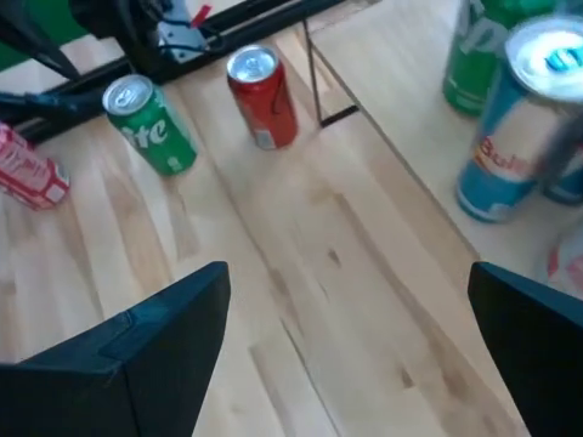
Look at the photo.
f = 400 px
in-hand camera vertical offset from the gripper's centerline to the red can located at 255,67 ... Up 5.8 cm
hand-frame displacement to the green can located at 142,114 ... Left 20.3 cm, up 1.1 cm, forward 33.0 cm
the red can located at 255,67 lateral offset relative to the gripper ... Left 8.4 cm
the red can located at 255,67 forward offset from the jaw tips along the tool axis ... 35.0 cm
